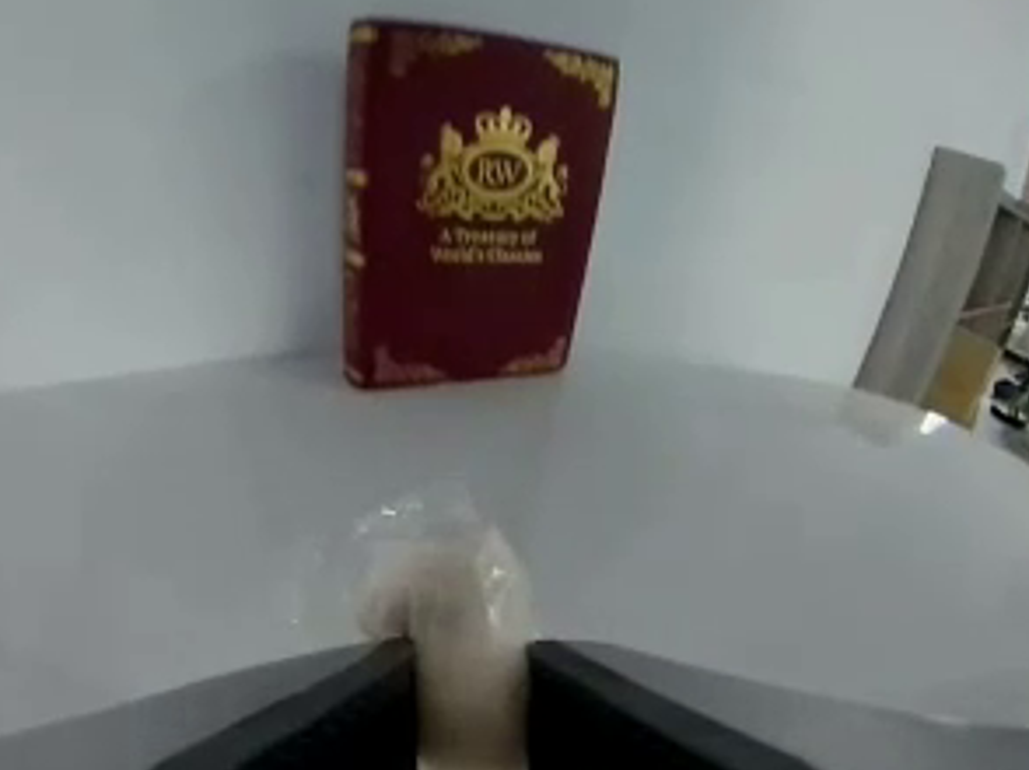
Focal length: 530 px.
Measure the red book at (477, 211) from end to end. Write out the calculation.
Actual size ≈ 21.3 cm
Edges: (471, 376), (484, 34)
Size in the image = sqrt((484 - 471)^2 + (376 - 34)^2) = 342 px
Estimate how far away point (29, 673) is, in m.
0.149
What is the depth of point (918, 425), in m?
0.394
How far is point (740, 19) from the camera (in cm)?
40.6
